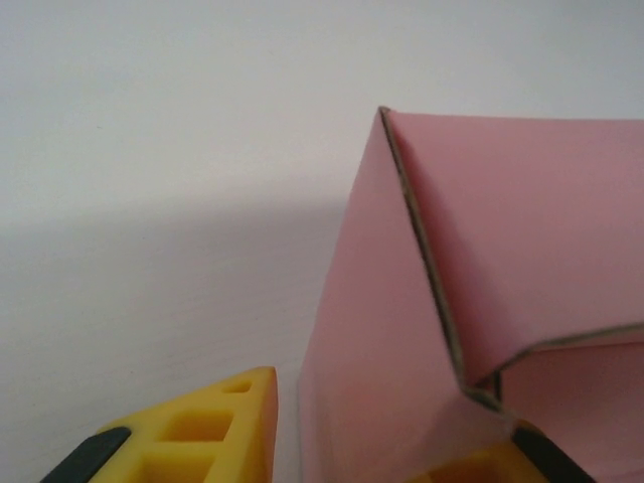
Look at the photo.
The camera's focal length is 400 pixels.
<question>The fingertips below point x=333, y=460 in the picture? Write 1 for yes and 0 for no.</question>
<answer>0.</answer>
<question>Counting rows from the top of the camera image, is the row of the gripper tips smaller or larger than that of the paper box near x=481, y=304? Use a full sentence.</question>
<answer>The row number is larger for the gripper tips.</answer>
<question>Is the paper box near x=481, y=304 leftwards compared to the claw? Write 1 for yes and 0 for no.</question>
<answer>0</answer>
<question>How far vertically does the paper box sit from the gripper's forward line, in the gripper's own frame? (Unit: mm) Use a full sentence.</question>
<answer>Seen from the wrist camera, the paper box sits off the gripper axis vertically, at 41 millimeters up.</answer>
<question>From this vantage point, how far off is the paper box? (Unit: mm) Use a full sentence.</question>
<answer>The paper box has a depth from the camera of 54 millimeters.</answer>
